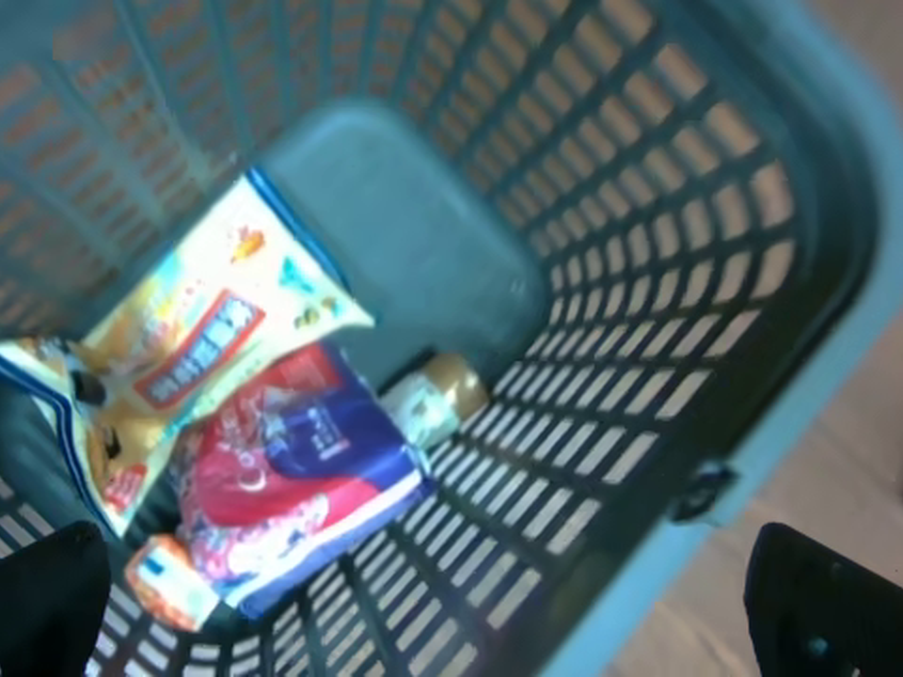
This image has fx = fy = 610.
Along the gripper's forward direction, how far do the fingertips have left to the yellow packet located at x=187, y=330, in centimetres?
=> 27.1 centimetres
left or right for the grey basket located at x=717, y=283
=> right
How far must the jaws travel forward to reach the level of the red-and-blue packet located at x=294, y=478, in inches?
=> 6.9 inches
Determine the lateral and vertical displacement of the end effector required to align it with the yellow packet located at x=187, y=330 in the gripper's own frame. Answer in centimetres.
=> left 14.2 centimetres and down 8.8 centimetres
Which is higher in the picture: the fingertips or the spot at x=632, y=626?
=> the fingertips
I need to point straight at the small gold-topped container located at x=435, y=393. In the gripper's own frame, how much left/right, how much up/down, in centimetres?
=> right 1.2 centimetres and down 13.4 centimetres
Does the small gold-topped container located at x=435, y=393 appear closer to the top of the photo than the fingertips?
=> yes
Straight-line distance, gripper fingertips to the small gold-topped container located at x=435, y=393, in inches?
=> 12.0 inches
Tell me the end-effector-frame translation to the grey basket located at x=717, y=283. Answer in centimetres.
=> right 14.5 centimetres, down 3.1 centimetres and forward 20.4 centimetres
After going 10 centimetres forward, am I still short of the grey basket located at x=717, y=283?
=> yes
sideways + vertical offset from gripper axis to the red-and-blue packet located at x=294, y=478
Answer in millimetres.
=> left 61 millimetres and down 126 millimetres
